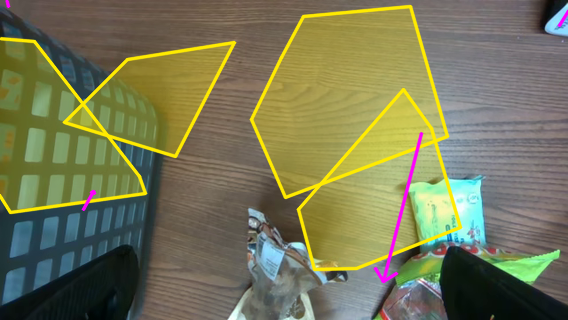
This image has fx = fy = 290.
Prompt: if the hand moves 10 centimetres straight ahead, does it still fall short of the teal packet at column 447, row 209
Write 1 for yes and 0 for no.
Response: 1

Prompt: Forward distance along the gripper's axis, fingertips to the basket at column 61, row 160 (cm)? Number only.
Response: 14.5

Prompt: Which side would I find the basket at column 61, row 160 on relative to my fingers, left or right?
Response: left

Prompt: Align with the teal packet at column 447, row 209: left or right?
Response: right

